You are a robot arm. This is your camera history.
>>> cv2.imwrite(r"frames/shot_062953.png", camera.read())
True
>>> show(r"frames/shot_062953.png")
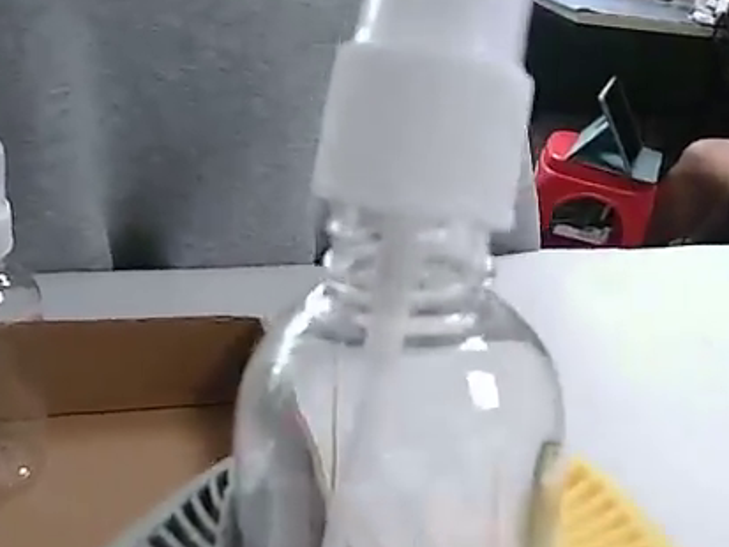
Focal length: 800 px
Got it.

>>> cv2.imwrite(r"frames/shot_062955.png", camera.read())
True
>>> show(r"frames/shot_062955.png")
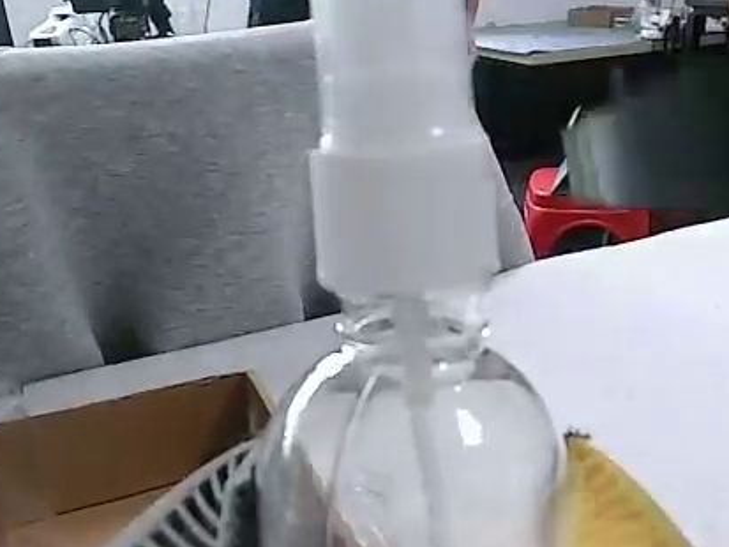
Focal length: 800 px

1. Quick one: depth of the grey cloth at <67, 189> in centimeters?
Roughly 41.1 cm
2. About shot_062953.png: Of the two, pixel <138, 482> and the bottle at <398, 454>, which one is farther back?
Pixel <138, 482>
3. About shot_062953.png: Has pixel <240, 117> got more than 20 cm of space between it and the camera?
Yep
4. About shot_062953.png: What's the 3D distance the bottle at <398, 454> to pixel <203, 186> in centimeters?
Roughly 40.5 cm
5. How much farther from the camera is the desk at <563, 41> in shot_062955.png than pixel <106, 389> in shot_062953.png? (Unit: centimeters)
154.7 cm
